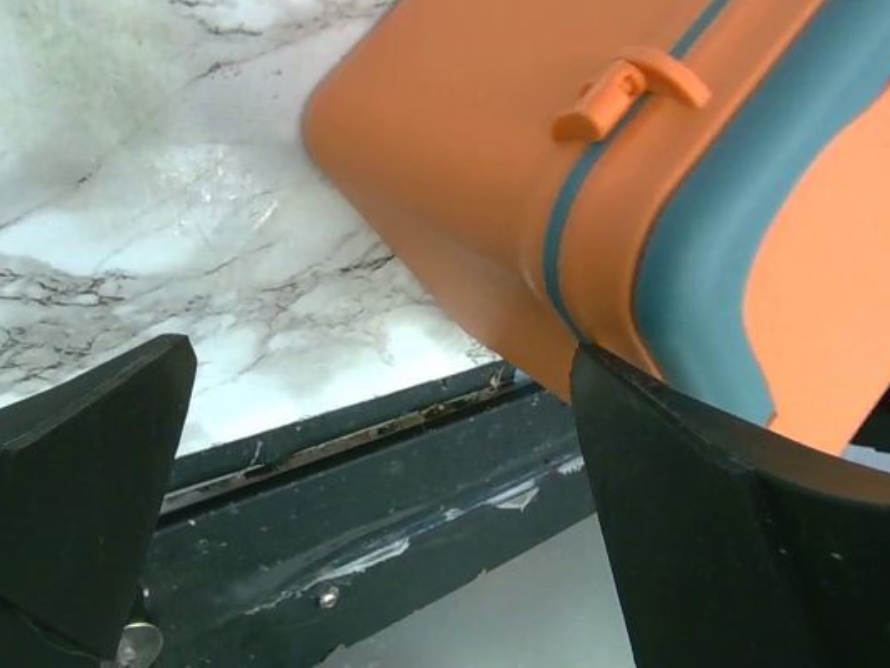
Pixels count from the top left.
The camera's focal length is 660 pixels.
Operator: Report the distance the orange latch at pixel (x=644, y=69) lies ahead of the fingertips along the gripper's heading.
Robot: About 2.7 centimeters.
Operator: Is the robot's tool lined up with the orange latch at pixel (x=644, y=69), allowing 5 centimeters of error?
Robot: No.
